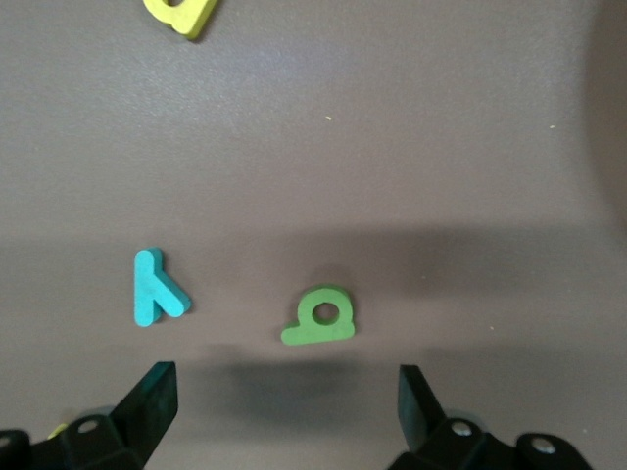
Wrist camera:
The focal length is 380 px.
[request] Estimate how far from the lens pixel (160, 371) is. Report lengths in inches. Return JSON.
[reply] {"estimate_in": 5}
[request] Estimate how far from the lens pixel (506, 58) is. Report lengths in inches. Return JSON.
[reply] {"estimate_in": 6}
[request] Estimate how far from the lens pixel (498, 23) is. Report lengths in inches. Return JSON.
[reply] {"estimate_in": 6}
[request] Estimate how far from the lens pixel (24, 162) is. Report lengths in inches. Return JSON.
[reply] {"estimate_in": 6}
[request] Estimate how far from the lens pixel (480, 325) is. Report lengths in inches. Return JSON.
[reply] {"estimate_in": 7}
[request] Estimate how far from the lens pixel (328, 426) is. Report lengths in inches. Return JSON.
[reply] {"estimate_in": 7}
